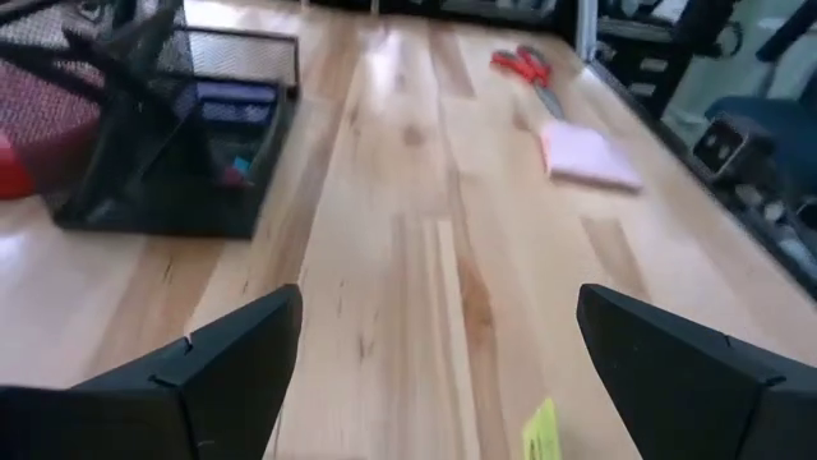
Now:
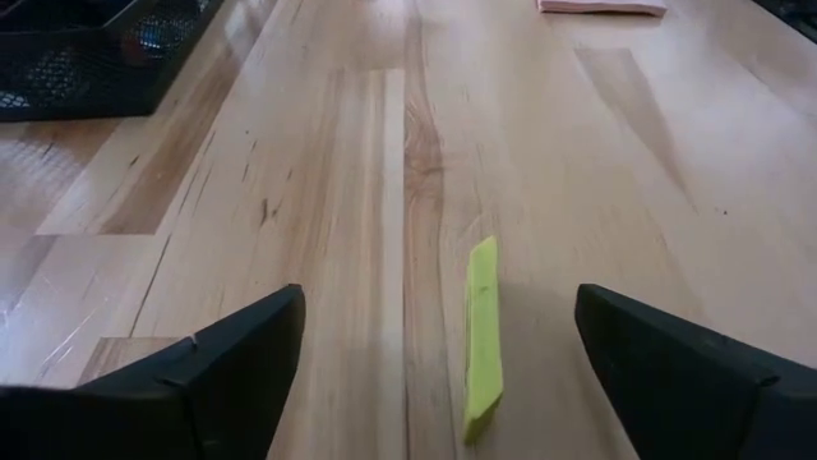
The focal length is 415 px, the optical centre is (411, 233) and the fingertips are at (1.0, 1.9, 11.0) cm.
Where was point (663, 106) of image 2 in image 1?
[647, 278]
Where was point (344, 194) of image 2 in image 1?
[421, 338]
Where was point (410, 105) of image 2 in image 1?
[461, 257]
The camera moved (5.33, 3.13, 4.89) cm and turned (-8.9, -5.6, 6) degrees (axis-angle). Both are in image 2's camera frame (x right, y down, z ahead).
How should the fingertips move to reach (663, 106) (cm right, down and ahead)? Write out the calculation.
In image 1: (647, 278)
Lens distortion: small
Without the rotation = (647, 278) rotated by (8.9, 5.6, -6) degrees = (704, 185)
Shift in y = 185 − 106 = 79 px
Pixels from centre = 185 − 233 = -48 px
Depth = (focal length × move down − pixels from centre × move ahead) ÷ shift = (415 × 3.13 − (-48) × 4.89) ÷ 79 = (1298.95 − (-234.72)) ÷ 79 = 1533.67 ÷ 79 = 19.4 cm
Right of the camera ≈ 11.9 cm
Down from the camera ≈ -6.0 cm
Offset = (right, down, depth) − fingertips = (11.9, -6.0, 19.4) − (1.0, 1.9, 11.0) = (10.9, -7.9, 8.4) cm
Between the fingers? no
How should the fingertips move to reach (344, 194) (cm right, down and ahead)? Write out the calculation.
In image 1: (421, 338)
Lens distortion: small
Without the rotation = (421, 338) rotated by (8.9, 5.6, -6) degrees = (468, 268)
Shift in x = 468 − 344 = 124 px
Pixels from centre = 468 − 411 = 57 px
Depth = (focal length × move right − pixels from centre × move ahead) ÷ shift = (415 × 5.33 − 57 × 4.89) ÷ 124 = (2211.95 − 278.73) ÷ 124 = 1933.22 ÷ 124 = 15.6 cm
Right of the camera = (x − centre x) × depth ÷ focal length = (344 − 411) × 15.6 ÷ 415 = -2.5 cm
Down from the camera = (y − centre y) × depth ÷ focal length = (194 − 233) × 15.6 ÷ 415 = -1.5 cm
Offset = (right, down, depth) − fingertips = (-2.5, -1.5, 15.6) − (1.0, 1.9, 11.0) = (-3.5, -3.4, 4.6) cm
Between the fingers? no
